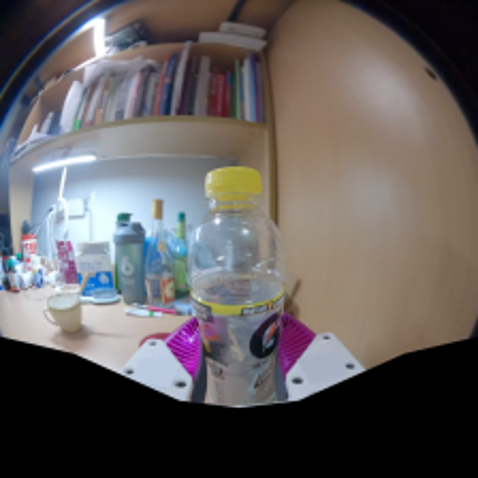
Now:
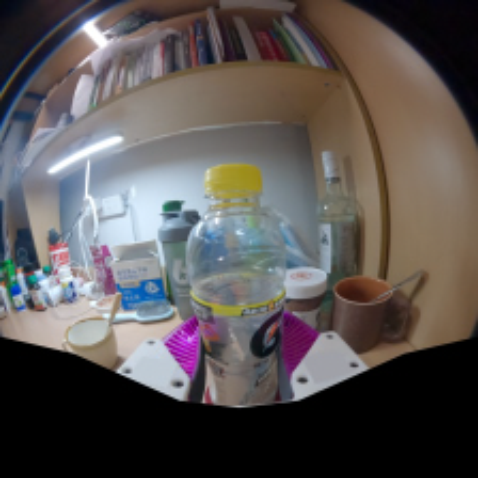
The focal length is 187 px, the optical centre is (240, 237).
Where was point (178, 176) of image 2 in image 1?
[130, 190]
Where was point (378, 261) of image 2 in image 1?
hidden
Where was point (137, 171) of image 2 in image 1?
[98, 181]
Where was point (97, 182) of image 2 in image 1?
[65, 184]
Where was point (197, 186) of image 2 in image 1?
[143, 201]
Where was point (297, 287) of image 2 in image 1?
hidden
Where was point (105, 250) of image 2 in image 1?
[69, 245]
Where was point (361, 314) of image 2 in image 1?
hidden
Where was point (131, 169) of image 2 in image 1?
[93, 178]
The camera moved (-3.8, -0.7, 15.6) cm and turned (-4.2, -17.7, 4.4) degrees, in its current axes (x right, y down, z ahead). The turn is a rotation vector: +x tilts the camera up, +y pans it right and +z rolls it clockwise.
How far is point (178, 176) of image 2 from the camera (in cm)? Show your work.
In image 1: (130, 190)
Lens distortion: too large to triangulate
Depth by eye ≈ 61.5 cm
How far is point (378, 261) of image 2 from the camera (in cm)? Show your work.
In image 1: hidden, so can't triangulate
Depth by eye ≈ 25.8 cm
